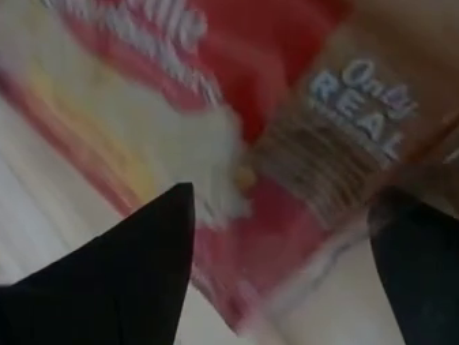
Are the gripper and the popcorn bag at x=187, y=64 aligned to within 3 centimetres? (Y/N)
N.

